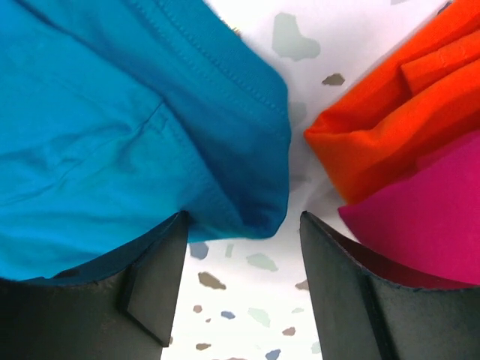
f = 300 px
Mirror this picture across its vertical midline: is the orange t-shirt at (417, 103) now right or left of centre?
Left.
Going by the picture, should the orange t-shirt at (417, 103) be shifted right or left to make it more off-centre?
Right.
